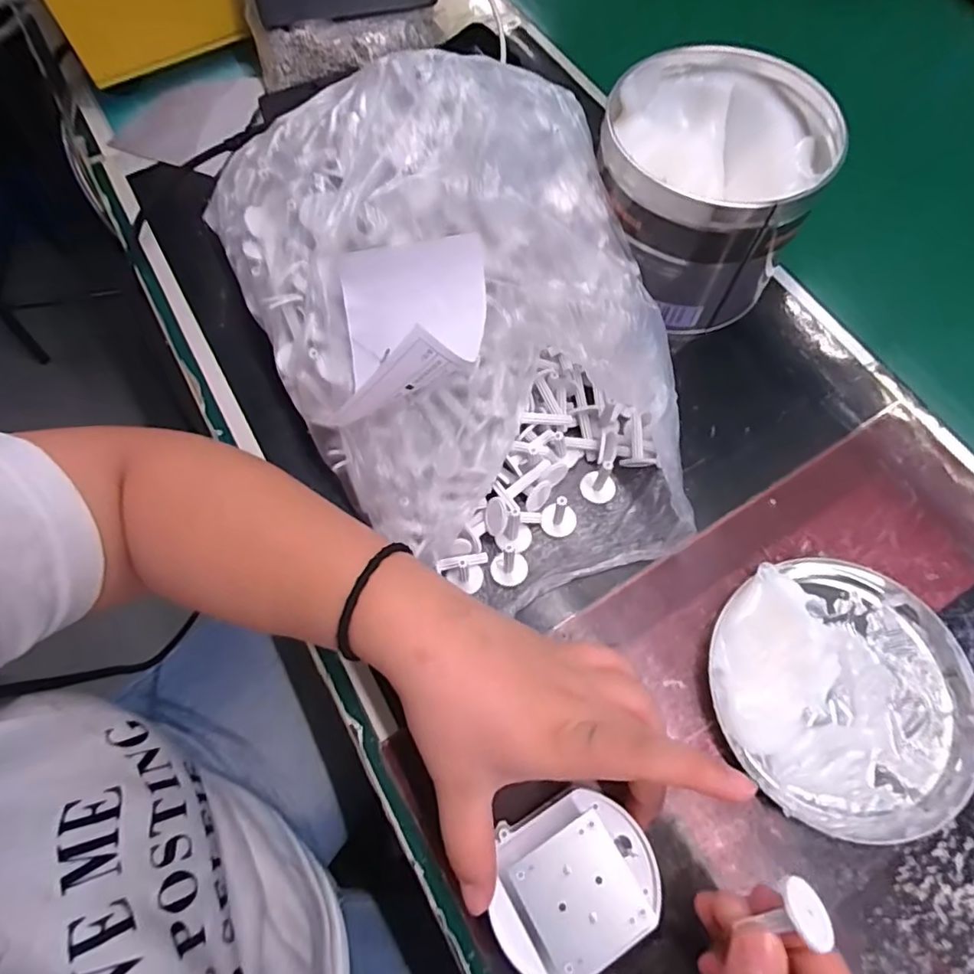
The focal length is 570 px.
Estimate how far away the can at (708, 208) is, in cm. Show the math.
Opposite edges: (719, 45), (719, 329)
Actual size ≈ 17.6 cm
Size in pixels = 329 − 45 = 284 px
Distance from the camera = focal length × actual size ÷ size in pixels = 570 × 17.6 ÷ 284 = 35.3 cm
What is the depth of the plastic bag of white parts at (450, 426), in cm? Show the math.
Opposite edges: (349, 75), (590, 575)
Actual size ≈ 29.8 cm
Size in pixels = √((590 − 349)² + (575 − 75)²) = 555 px
Distance from the camera = focal length × actual size ÷ size in pixels = 570 × 29.8 ÷ 555 = 30.6 cm
